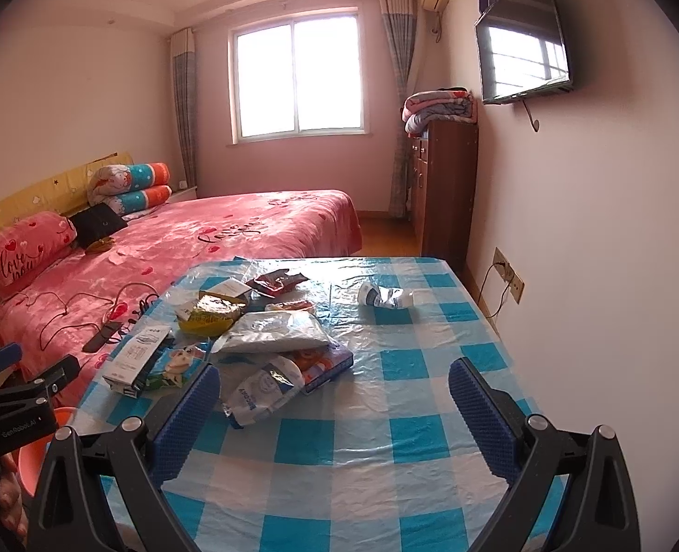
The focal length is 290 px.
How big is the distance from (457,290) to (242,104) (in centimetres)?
300.2

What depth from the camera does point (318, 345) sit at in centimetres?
32.8

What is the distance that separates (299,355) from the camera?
32.9 cm

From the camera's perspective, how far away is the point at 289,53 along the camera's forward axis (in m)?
2.218

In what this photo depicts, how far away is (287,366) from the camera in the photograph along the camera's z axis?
28.5 cm

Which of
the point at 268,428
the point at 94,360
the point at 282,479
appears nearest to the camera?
the point at 282,479

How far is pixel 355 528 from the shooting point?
0.163 m

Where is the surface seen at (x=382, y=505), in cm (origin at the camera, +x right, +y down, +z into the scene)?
(3.6, 18.9, 18.1)

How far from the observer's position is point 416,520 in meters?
0.163

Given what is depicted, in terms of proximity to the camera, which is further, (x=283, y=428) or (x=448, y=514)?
(x=283, y=428)

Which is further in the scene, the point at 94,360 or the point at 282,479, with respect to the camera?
the point at 94,360

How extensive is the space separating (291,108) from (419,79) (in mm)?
1267

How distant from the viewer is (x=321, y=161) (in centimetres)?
264.1

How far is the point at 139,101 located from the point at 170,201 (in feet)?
4.061

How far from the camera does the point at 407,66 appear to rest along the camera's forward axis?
1980 mm

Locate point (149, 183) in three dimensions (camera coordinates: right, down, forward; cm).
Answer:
(-152.8, -76.2, 187.7)

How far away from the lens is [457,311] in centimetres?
47.8

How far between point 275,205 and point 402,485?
1.526 m

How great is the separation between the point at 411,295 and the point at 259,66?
9.837 ft

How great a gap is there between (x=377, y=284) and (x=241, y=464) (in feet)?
1.383

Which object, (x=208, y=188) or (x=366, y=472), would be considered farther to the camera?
(x=208, y=188)

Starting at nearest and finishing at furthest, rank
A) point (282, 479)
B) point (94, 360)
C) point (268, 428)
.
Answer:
point (282, 479)
point (268, 428)
point (94, 360)

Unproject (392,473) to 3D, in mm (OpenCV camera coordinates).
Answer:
(48, 174, 209)
